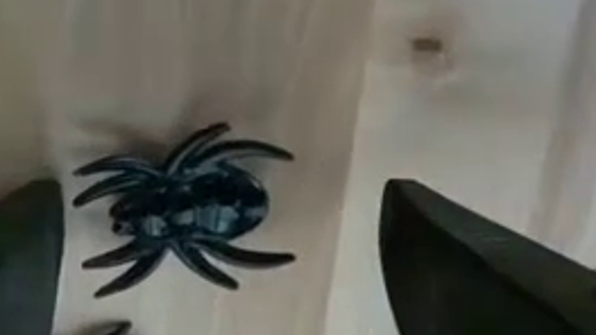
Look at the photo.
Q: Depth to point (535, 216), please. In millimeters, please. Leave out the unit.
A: 130
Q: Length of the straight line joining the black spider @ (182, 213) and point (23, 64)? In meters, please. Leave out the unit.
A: 0.032
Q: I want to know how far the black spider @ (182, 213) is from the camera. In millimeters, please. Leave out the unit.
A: 109
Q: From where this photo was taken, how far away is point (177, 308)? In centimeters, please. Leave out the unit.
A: 12.0
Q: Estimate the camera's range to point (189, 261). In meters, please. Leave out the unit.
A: 0.114
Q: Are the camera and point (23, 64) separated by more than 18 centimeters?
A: no
